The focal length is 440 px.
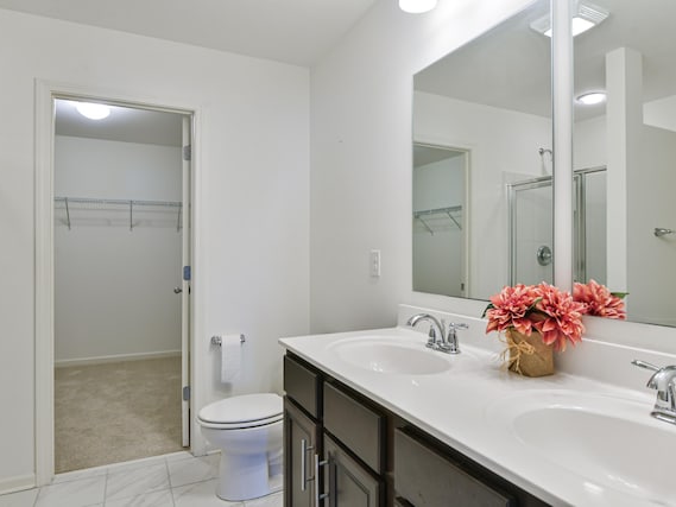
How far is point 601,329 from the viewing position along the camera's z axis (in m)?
1.12

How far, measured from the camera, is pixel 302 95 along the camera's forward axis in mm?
2891

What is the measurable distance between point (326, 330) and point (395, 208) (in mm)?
988

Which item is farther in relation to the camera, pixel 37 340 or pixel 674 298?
pixel 37 340

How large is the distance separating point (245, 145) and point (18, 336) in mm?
1561

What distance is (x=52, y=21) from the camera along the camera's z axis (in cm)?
232

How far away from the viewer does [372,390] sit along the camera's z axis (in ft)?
3.46

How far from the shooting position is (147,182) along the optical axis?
189 inches

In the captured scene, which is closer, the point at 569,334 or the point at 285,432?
the point at 569,334

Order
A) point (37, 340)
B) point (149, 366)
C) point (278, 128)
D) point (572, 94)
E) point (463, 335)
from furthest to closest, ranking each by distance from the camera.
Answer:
point (149, 366) > point (278, 128) > point (37, 340) > point (463, 335) > point (572, 94)

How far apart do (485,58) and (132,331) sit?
445cm

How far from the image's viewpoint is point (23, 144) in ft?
7.41

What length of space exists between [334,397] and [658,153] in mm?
1042

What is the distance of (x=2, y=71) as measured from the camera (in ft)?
7.30

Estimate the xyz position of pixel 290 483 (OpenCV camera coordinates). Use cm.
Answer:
(-17, 85, 163)

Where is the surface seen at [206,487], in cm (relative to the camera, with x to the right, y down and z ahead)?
(-66, 117, 222)

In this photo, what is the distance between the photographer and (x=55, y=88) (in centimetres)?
232

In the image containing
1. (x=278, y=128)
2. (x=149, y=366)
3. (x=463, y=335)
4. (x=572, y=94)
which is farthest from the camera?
(x=149, y=366)

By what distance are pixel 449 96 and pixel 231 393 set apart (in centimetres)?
206

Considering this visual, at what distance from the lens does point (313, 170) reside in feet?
9.37

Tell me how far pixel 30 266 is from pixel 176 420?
1.43 meters

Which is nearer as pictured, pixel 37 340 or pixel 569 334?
pixel 569 334

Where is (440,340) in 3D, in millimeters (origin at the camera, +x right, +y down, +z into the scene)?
(364, 309, 1554)
